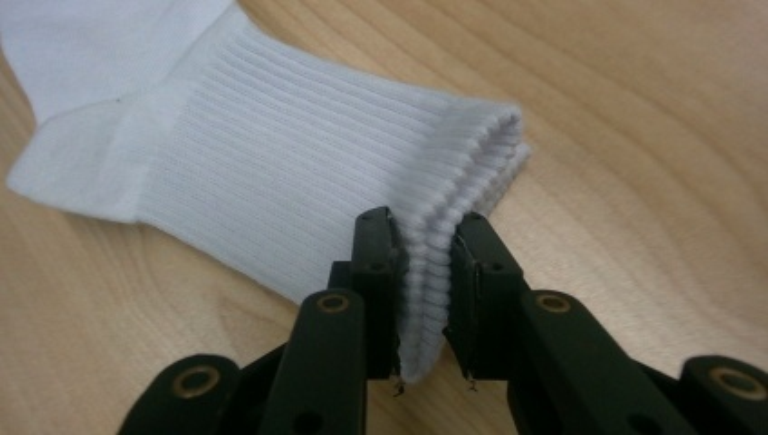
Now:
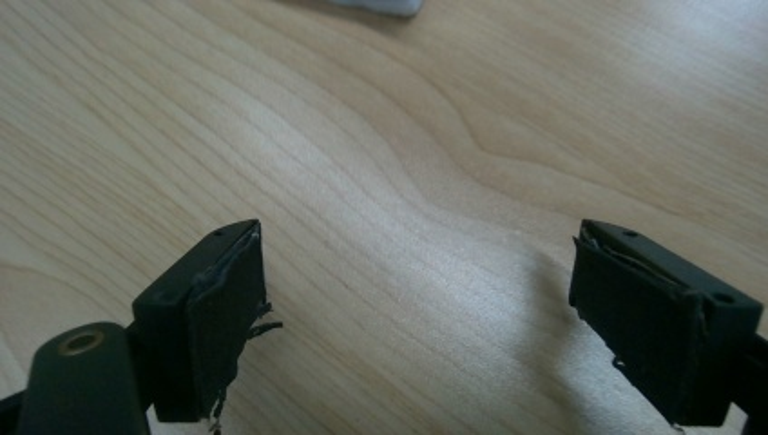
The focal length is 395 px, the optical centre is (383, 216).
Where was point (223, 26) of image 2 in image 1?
[450, 51]
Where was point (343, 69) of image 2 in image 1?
[600, 119]
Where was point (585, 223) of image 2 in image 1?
on the gripper
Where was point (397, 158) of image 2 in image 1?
[672, 242]
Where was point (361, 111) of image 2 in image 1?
[624, 176]
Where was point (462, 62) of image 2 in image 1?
[758, 121]
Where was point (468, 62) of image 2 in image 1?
[766, 122]
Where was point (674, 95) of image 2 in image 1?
out of view
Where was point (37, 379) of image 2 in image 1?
on the gripper
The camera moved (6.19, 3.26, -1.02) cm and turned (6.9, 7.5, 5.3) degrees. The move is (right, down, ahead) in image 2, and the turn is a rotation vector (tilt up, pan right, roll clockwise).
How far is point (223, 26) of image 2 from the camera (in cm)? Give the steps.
Match in image 1: (450, 51)
Lens distortion: small
With the camera's turn undone = (450, 51) rotated by (-6.9, -7.5, -5.3) degrees = (383, 103)
Parallax in x = 383 − 223 = 160 px
Pixels from centre = 383 − 383 = 0 px
Depth = (focal length × move right − pixels from centre × move ahead) / parallax = (395 × 6.19 − 0 × (-1.02)) / 160 = (2445.05 − 0) / 160 = 2445.05 / 160 = 15.3 cm
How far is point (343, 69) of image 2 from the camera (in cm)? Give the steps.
Match in image 1: (600, 119)
Lens distortion: small
With the camera's turn undone = (600, 119) rotated by (-6.9, -7.5, -5.3) degrees = (526, 157)
Parallax in x = 526 − 343 = 183 px
Pixels from centre = 526 − 383 = 143 px
Depth = (focal length × move right − pixels from centre × move ahead) / parallax = (395 × 6.19 − 143 × (-1.02)) / 183 = (2445.05 − (-145.86)) / 183 = 2590.91 / 183 = 14.2 cm
